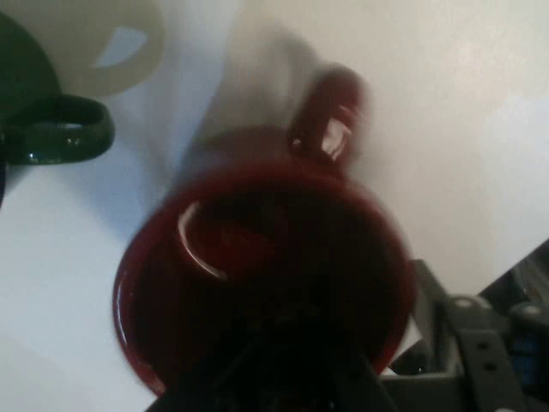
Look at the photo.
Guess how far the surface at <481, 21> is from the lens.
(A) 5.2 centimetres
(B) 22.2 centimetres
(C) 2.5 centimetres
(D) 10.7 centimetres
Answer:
B
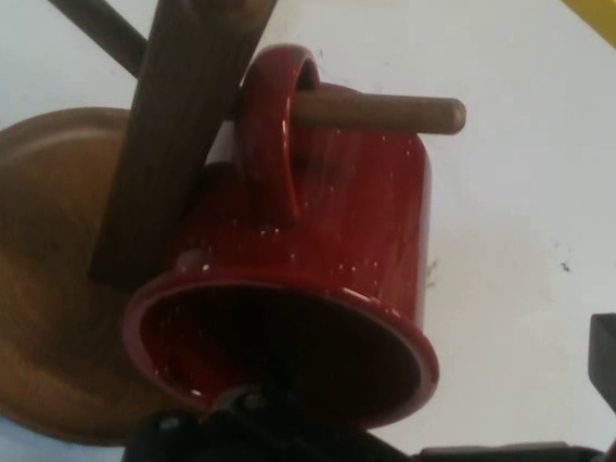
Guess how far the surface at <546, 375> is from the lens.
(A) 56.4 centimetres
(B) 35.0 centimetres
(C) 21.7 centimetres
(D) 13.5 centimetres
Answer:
B
